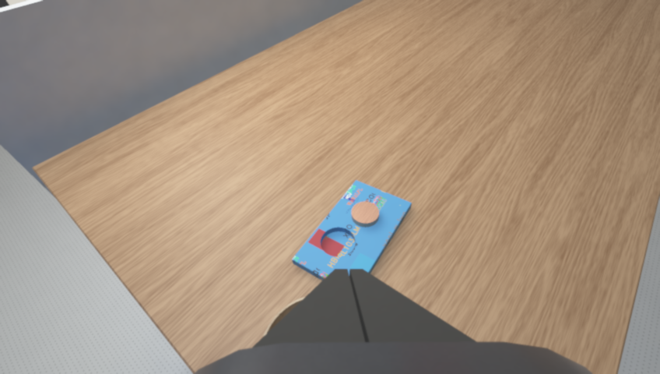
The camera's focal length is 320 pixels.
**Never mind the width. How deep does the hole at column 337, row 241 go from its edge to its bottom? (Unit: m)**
Roughly 0.008 meters

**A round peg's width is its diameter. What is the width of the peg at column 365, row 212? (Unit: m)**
Roughly 0.031 meters

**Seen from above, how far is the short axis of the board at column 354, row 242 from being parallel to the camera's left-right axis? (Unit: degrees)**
Roughly 37 degrees

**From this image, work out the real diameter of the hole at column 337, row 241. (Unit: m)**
Roughly 0.038 meters

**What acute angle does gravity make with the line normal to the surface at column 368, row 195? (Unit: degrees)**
Roughly 0 degrees

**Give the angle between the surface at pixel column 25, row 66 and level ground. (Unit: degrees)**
Roughly 90 degrees

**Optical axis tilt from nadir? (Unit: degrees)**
Roughly 43 degrees

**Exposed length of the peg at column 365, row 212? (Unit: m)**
Roughly 0.008 meters

